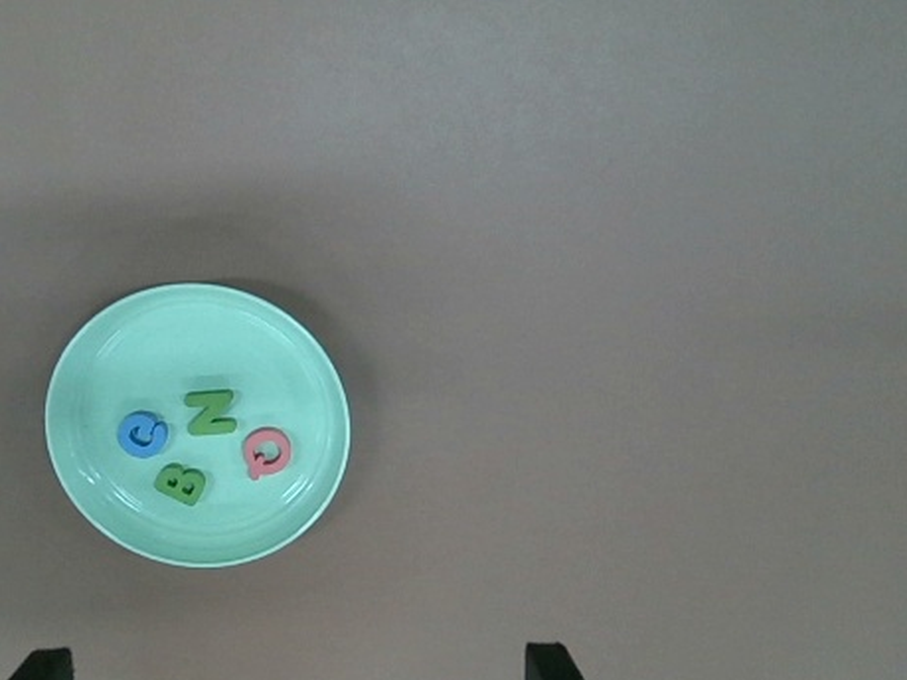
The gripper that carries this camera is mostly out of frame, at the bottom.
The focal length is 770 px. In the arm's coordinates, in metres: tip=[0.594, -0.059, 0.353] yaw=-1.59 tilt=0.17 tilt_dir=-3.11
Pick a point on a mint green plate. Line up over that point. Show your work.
Mint green plate: at (190, 491)
Spot straight below the gripper: (322, 318)
Error right in the picture ≈ -0.094 m
Error up in the picture ≈ -0.119 m
Picture right, in the arm's axes = (cos(yaw), sin(yaw)) = (cos(-1.59), sin(-1.59)) = (-0.019, -1.000)
Picture up, in the arm's axes = (-sin(yaw), cos(yaw)) = (1.000, -0.019)
Move = error right × picture right + error up × picture up = -0.094 × (-0.019, -1.000) + (-0.119) × (1.000, -0.019) = (-0.117, 0.096) m
New position = tip + move = (0.594, -0.059) + (-0.117, 0.096) = (0.477, 0.037) m
Length of the move = √((-0.117)² + 0.096²) = 0.151 m
Lined up already (within 0.02 m)? 0.151 ≥ 0.02, so no
